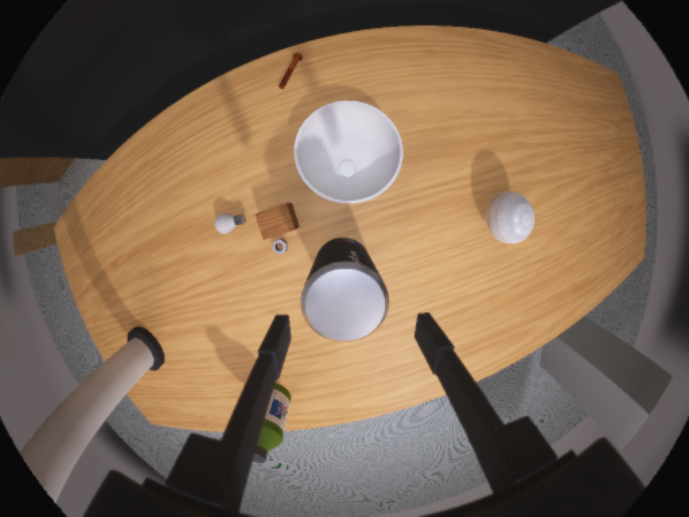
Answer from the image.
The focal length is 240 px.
On which side, left or right, of the fingers is the nut located at [280, 251]?
a. right
b. left
Answer: b
Work out where to send the fingers, relative to themselves, to reach the bottle located at [273, 423].
a. left: 101 millimeters, up: 200 millimeters, forward: 62 millimeters
b. right: 101 millimeters, down: 200 millimeters, forward: 62 millimeters
c. right: 101 millimeters, up: 200 millimeters, forward: 62 millimeters
d. left: 101 millimeters, down: 200 millimeters, forward: 62 millimeters
Answer: d
Where's the ball located at [509, 217] relative to the claw, left or right?
a. right
b. left
Answer: a
Describe the move, relative to the hand, that would put the fingertips at the bulb located at [228, 222].
a. right: 138 millimeters, up: 60 millimeters, forward: 120 millimeters
b. left: 138 millimeters, down: 60 millimeters, forward: 120 millimeters
c. right: 138 millimeters, down: 60 millimeters, forward: 120 millimeters
d. left: 138 millimeters, up: 60 millimeters, forward: 120 millimeters
Answer: d
How far are the pincers' tips from the bowl located at [351, 143]?
a. 203 millimeters
b. 320 millimeters
Answer: a
I wonder which is closer to the gripper fingertips, the block located at [277, 221] or the can located at [343, 292].
a. the block
b. the can
Answer: b
In the wrist camera image, what side-to-side and up-down translation aligns the tool tip with the point at [443, 86]?
a. left: 127 millimeters, up: 241 millimeters
b. left: 127 millimeters, down: 241 millimeters
c. right: 127 millimeters, up: 241 millimeters
d. right: 127 millimeters, down: 241 millimeters
Answer: c
I'd like the distance from the camera to the ball located at [509, 217].
a. 305 millimeters
b. 217 millimeters
Answer: b
